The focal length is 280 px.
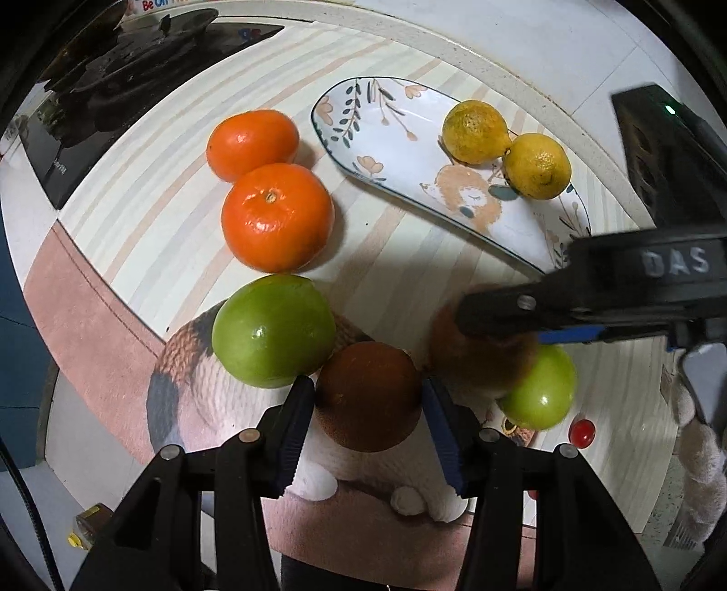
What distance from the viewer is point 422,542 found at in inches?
5.58

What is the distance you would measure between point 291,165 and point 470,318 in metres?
0.121

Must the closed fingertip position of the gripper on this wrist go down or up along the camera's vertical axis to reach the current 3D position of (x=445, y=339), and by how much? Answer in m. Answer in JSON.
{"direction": "up", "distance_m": 0.019}

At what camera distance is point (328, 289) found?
6.76 inches

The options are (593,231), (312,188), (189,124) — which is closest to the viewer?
(312,188)

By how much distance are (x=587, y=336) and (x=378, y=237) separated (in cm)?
15.0

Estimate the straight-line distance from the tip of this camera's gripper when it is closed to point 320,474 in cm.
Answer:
7.1

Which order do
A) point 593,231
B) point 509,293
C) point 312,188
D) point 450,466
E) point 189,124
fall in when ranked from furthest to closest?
1. point 593,231
2. point 189,124
3. point 312,188
4. point 509,293
5. point 450,466

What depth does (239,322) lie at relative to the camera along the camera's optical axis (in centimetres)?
10.9

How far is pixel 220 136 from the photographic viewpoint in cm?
12.6

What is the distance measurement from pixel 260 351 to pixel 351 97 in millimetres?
224

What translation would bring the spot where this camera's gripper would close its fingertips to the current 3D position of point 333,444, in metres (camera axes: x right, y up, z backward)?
(-0.019, -0.045, -0.020)

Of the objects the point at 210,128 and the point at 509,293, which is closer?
the point at 509,293

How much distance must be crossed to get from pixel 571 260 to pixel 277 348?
0.352ft

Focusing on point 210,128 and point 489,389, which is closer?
point 489,389

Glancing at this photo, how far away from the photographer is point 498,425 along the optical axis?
0.562 ft

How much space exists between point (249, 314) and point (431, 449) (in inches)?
5.38

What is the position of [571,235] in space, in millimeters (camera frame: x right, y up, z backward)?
(202, 72, -212)

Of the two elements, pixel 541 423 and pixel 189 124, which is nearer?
pixel 541 423

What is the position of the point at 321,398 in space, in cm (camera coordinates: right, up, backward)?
(-2.0, -4.0, -11.8)

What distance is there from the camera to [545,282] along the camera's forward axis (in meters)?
0.081

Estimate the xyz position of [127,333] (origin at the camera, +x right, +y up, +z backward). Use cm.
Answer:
(-16.3, -1.7, -13.8)

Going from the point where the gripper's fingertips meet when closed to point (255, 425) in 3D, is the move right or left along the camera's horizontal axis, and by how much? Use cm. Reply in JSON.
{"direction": "left", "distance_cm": 6.4}

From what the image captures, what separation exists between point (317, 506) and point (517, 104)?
20.14 inches

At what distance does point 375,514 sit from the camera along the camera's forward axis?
5.63 inches

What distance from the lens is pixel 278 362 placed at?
0.111m

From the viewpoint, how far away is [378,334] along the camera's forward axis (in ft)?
0.561
